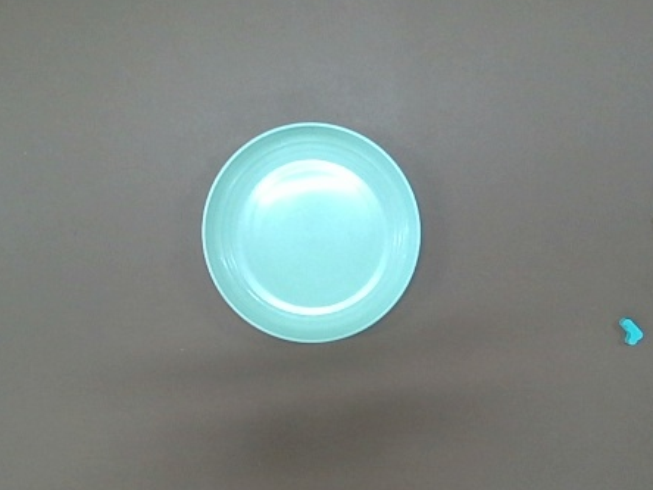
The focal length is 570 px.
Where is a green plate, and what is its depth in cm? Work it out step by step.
Location: (312, 228)
Edge pixels: (311, 124), (311, 342)
Size in pixels = 342 - 124 = 218 px
Physical size: about 19.7 cm
Distance = focal length * physical size / size in pixels = 570 * 19.7 / 218 = 51.5 cm
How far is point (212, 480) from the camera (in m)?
0.576
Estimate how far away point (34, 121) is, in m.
0.521
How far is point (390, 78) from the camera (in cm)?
51.6
